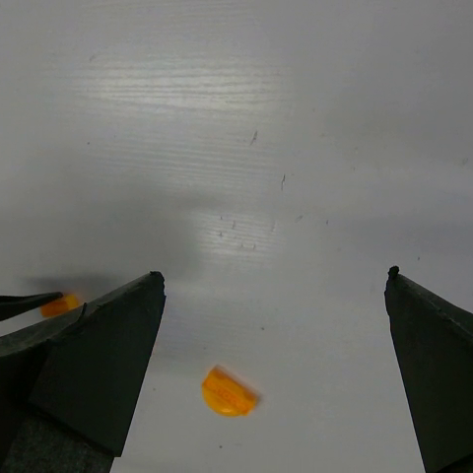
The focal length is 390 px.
| gripper lateral delta to the small rounded orange lego at pixel x=227, y=396 | Left: 4.7 cm |
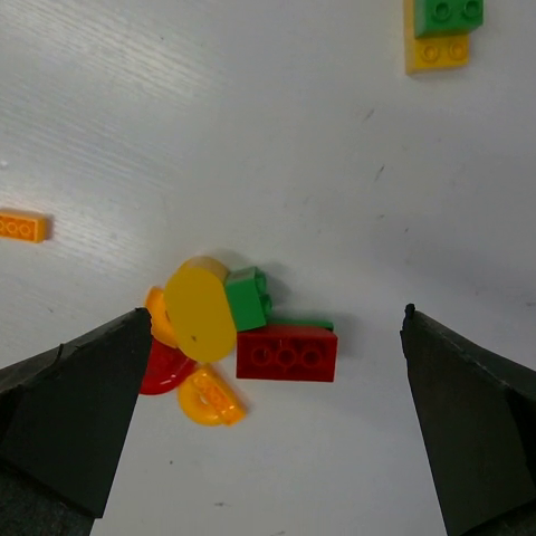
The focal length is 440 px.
| gripper lateral delta to the yellow lego at pixel x=208, y=401 | Left: 5.3 cm |
